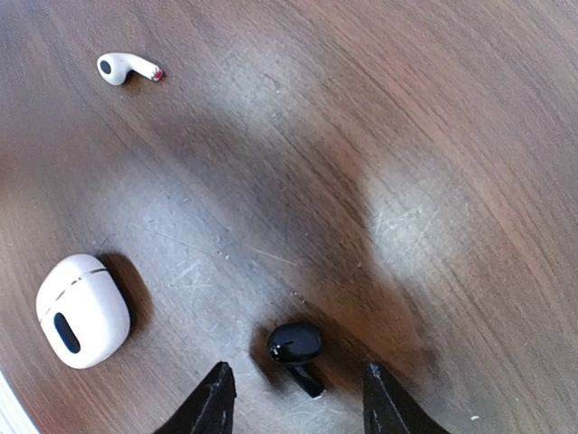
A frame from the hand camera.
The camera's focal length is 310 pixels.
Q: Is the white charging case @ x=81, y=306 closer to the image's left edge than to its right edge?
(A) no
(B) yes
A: B
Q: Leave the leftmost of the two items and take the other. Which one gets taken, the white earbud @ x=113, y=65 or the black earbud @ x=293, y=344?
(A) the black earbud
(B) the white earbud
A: A
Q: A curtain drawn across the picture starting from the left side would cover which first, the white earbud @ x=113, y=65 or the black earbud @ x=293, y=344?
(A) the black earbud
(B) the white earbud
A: B
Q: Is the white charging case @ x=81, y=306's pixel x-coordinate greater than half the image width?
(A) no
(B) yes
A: A
